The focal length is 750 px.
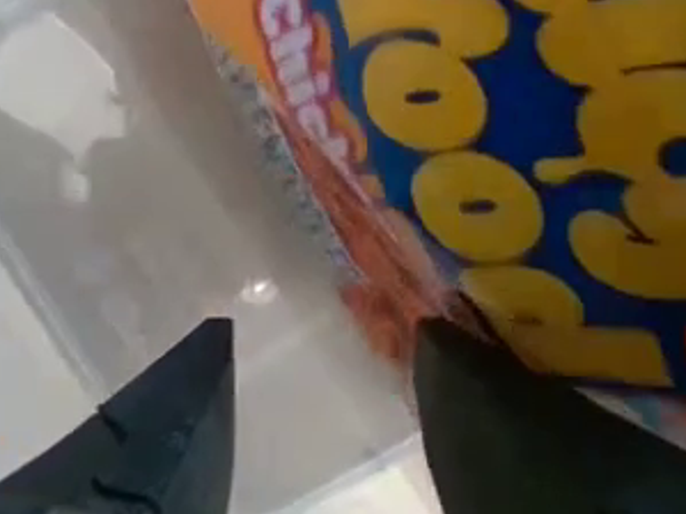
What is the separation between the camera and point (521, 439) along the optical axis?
7.6 centimetres

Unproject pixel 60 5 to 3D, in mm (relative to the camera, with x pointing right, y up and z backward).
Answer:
(-53, 47, -134)

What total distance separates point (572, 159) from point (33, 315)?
0.382 feet

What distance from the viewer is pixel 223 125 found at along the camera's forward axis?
14.7cm

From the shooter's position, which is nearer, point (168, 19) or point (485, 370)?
point (485, 370)

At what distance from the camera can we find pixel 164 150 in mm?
145

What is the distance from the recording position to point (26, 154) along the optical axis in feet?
0.46

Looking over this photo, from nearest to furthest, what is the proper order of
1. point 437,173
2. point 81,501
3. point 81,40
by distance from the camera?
1. point 81,501
2. point 437,173
3. point 81,40

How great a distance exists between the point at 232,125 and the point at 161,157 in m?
0.02

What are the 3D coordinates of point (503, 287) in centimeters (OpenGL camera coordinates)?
(1.7, -0.3, -8.0)

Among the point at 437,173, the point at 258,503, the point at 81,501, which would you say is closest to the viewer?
the point at 81,501

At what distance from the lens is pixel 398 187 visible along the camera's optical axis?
0.267 feet

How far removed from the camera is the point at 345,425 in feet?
0.56

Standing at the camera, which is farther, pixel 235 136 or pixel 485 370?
pixel 235 136

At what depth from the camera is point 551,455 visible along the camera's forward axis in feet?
0.23

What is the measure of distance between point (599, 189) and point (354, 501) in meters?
0.13

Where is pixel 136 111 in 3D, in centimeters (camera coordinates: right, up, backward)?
(-4.1, 2.9, -14.2)

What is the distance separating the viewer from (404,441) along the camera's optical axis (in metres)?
0.17

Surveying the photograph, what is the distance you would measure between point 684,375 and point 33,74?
0.391ft

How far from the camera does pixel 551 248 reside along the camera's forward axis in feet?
0.24

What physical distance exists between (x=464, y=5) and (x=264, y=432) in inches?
4.70

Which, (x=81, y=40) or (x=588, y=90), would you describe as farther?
(x=81, y=40)
